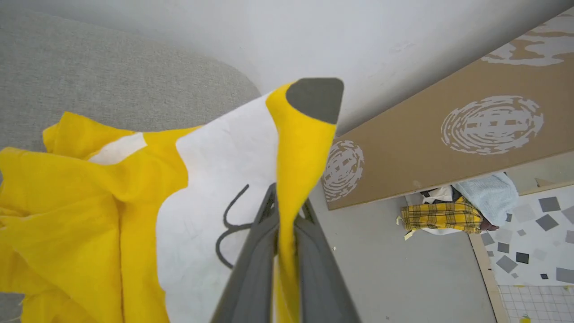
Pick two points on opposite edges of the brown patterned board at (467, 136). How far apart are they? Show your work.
Real size ~ 22.4 cm
Edge pixels: (437, 82), (487, 173)
Size in the image = sqrt((487 - 437)**2 + (173 - 82)**2) = 104 px
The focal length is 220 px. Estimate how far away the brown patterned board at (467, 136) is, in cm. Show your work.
Distance from the camera = focal length * real size / size in the image = 220 * 22.4 / 104 = 47.4 cm
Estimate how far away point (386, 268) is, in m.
0.93
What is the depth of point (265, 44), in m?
0.41
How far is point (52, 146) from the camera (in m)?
0.17
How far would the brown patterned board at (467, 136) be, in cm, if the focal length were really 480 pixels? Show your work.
Distance from the camera = focal length * real size / size in the image = 480 * 22.4 / 104 = 103.4 cm
